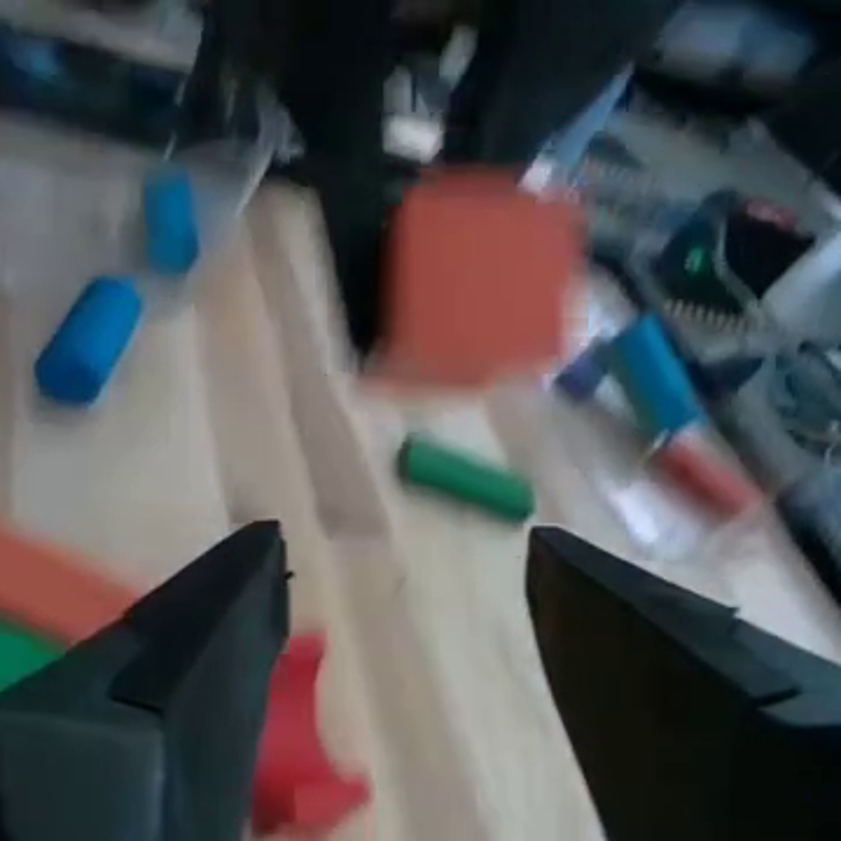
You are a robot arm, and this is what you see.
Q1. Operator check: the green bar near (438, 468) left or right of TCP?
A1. I'd say right.

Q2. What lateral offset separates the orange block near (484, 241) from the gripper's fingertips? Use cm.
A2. 1.3 centimetres right.

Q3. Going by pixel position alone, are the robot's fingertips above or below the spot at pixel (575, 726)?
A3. The robot's fingertips appear above the spot at pixel (575, 726) in the shot.

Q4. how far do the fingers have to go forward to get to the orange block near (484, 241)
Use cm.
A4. Roughly 3.2 centimetres ahead of the tips.

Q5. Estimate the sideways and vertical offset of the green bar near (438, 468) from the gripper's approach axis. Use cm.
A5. Shift 3.9 centimetres right and 10.1 centimetres down.

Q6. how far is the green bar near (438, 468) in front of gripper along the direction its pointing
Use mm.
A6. Looks like 256 millimetres.

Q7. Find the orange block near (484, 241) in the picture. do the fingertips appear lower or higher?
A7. In the picture, the fingertips appear lower than the orange block near (484, 241).

